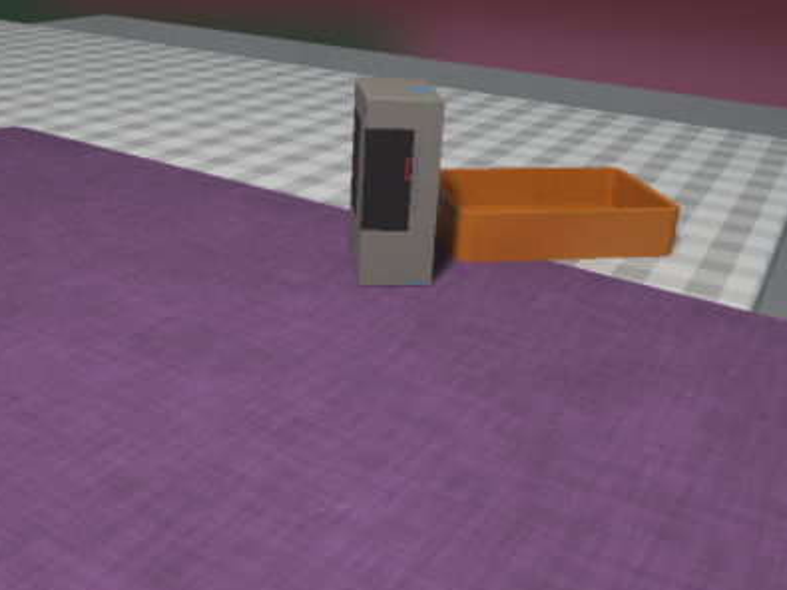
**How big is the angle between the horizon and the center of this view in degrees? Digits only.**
24

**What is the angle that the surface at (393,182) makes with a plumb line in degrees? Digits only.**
0

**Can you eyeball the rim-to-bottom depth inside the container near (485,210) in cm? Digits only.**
2.1

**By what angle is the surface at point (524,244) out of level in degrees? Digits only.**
90

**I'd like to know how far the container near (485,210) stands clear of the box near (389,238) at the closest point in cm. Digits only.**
1.6

